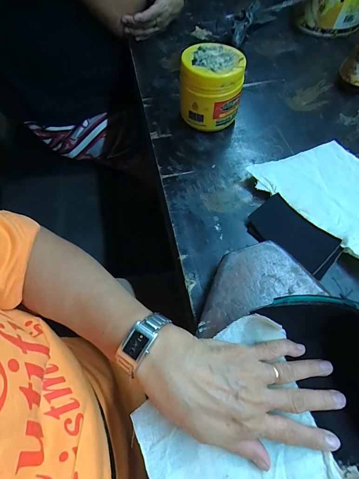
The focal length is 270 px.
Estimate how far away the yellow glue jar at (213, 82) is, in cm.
42.2
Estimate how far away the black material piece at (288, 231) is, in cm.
34.9
